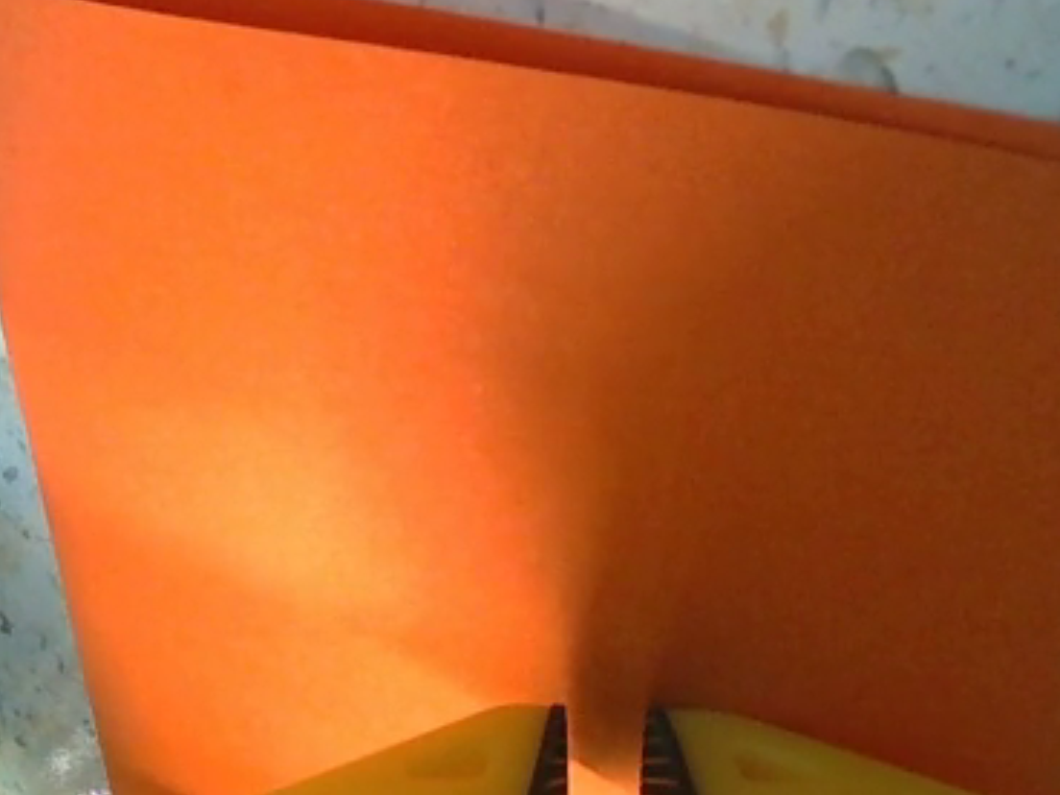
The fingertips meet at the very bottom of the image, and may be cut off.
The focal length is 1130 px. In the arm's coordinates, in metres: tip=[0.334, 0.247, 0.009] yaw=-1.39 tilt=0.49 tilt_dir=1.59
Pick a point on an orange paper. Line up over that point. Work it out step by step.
Orange paper: pixel (470, 364)
Spot straight below the gripper: (614, 754)
Offset right in the image ≈ -0.011 m
Offset up in the image ≈ 0.034 m
Image right, in the arm's axes = (cos(yaw), sin(yaw)) = (cos(-1.39), sin(-1.39)) = (0.180, -0.984)
Image up, in the arm's axes = (-sin(yaw), cos(yaw)) = (0.984, 0.180)
Move = offset right × image right + offset up × image up = -0.011 × (0.180, -0.984) + 0.034 × (0.984, 0.180) = (0.031, 0.017) m
Goal = tip + move = (0.334, 0.247) + (0.031, 0.017) = (0.365, 0.264) m
Distance to move = √(0.031² + 0.017²) = 0.035 m
Lined up before the move (within 0.02 m)? 0.035 ≥ 0.02, so no
